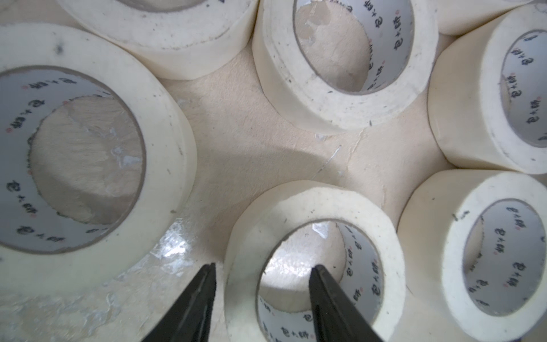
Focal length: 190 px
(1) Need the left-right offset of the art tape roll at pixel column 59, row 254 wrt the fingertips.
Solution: Left by 9.5cm.
